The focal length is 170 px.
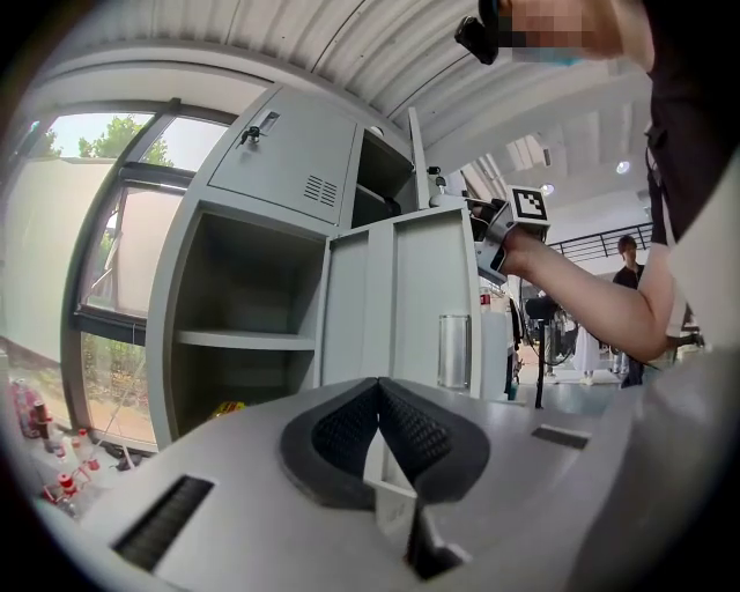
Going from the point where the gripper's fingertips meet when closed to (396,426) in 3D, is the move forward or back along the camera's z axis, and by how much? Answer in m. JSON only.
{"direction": "back", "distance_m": 0.026}

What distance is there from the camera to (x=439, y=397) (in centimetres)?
7.9

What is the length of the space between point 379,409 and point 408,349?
5.48 inches

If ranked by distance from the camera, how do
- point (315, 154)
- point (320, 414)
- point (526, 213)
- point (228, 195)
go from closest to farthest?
point (320, 414) → point (526, 213) → point (228, 195) → point (315, 154)

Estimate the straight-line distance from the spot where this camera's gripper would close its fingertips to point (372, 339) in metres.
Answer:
0.14

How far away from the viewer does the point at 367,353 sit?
0.25 metres

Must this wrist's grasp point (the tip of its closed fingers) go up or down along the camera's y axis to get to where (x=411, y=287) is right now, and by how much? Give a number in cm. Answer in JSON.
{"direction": "up", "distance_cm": 6.6}

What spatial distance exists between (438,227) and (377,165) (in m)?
0.54

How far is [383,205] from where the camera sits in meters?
0.52

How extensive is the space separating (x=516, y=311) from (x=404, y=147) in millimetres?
2579

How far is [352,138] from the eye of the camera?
0.41m

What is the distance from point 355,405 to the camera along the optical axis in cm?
8.0

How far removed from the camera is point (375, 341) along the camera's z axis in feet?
0.80

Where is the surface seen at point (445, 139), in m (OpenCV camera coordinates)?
(0.660, -1.426, 1.202)

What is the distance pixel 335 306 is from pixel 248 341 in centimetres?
17.0

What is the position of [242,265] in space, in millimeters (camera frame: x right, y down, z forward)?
(-450, -106, 517)

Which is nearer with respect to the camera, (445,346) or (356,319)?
(445,346)

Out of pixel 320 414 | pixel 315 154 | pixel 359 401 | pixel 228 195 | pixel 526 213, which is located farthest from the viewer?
pixel 315 154

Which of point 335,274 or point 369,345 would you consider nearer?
point 369,345

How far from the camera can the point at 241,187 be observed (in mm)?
234

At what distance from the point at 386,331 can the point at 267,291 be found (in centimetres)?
51.7

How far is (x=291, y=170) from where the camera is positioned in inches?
11.61

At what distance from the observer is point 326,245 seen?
0.33 meters

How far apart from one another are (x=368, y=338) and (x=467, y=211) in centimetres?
22.8

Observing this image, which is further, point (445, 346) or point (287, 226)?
point (287, 226)

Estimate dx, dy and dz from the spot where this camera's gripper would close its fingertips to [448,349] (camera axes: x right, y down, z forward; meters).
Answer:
(0.085, 0.013, 0.091)

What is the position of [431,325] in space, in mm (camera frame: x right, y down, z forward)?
(77, 39, 221)
